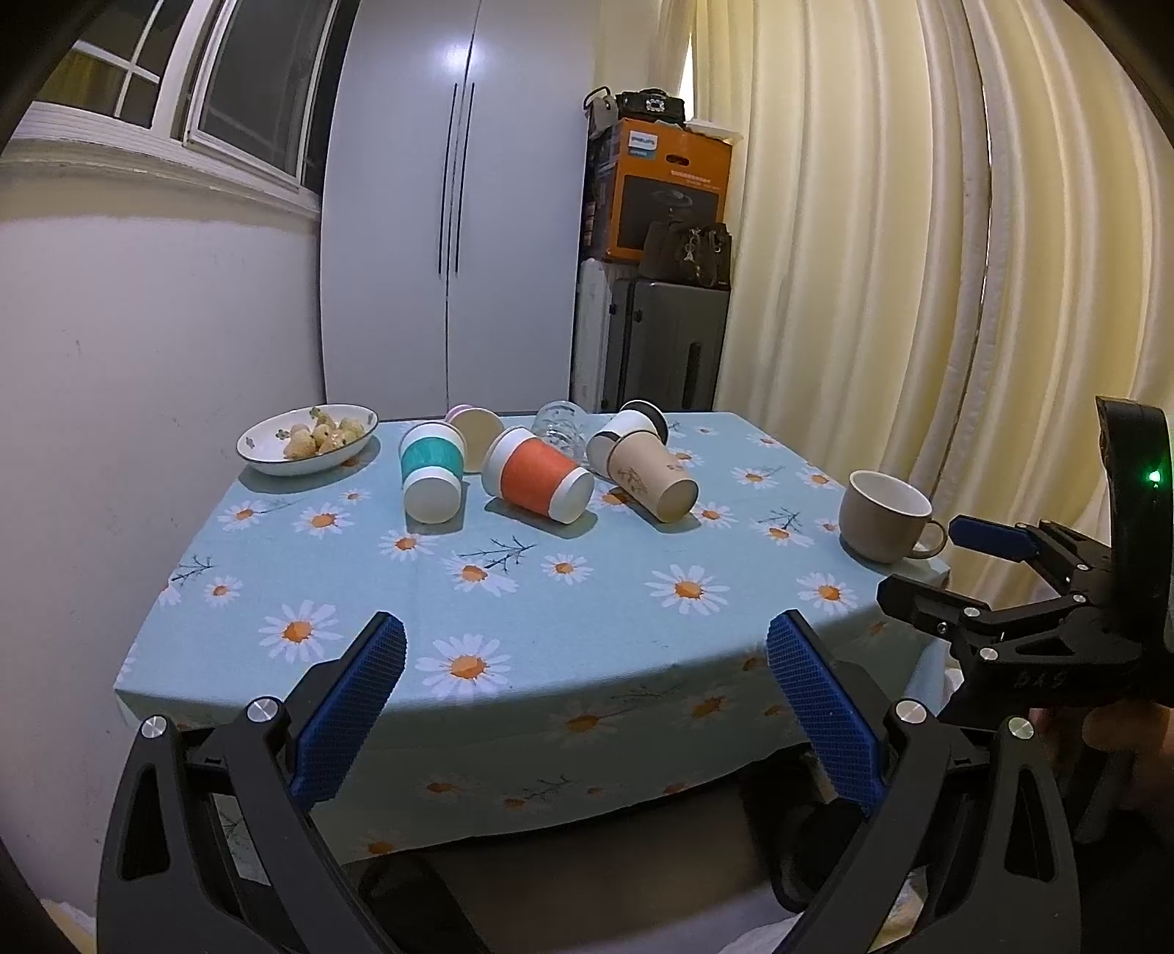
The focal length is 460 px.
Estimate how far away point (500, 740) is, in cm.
26.8
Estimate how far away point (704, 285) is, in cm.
130.4
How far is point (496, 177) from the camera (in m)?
1.362
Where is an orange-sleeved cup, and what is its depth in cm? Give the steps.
Location: (523, 472)
Opposite edges: (486, 453), (591, 494)
Span in pixels = √((591 - 486)² + (494 - 453)²) = 113 px
Actual span ≈ 10.8 cm
Distance = focal length · actual span / span in pixels = 460 · 10.8 / 113 = 44.0 cm
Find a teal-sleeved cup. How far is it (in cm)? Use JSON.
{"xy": [430, 448], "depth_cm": 41.6}
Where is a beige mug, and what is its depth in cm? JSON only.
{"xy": [886, 514], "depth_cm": 36.7}
